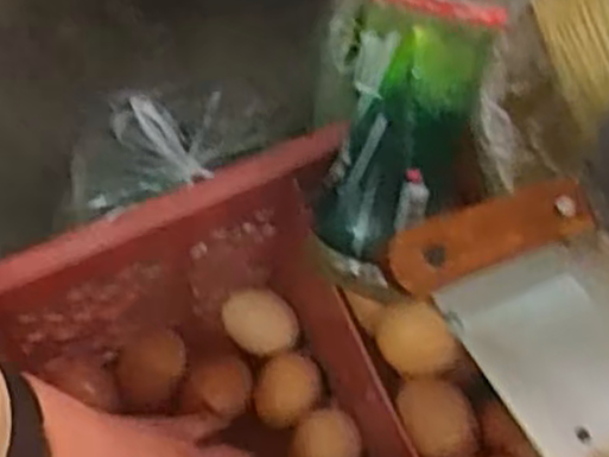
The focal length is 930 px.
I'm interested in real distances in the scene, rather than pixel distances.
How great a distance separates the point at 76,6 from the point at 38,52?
10.7 centimetres

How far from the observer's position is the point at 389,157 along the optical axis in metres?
0.475

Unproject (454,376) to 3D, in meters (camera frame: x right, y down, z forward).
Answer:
(0.079, 0.078, 0.512)

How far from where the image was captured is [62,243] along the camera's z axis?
0.468m

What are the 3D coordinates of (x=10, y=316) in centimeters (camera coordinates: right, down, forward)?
(-15.5, 4.6, 48.4)

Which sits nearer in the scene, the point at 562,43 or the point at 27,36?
the point at 562,43

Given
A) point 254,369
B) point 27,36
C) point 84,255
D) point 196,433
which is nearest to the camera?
point 84,255

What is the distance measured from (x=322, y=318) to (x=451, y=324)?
13.5 centimetres

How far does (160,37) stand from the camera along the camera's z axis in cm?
148.8

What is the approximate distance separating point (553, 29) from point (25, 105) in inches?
44.61

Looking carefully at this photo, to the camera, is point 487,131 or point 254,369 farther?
point 254,369

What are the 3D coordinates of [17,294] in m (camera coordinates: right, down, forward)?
(-0.147, 0.034, 0.472)

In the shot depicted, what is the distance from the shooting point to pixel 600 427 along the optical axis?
0.471 meters

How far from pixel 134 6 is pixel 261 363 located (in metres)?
1.040

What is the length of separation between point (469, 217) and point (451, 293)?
8.5 cm

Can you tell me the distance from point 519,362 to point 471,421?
0.043 meters

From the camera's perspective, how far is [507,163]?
0.483m

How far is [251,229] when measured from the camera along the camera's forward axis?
0.552 meters

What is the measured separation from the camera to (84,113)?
1.459 metres

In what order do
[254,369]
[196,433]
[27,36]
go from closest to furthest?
[196,433] → [254,369] → [27,36]

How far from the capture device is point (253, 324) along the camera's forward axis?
61.4 cm

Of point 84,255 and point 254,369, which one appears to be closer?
point 84,255

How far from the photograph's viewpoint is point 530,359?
19.29 inches
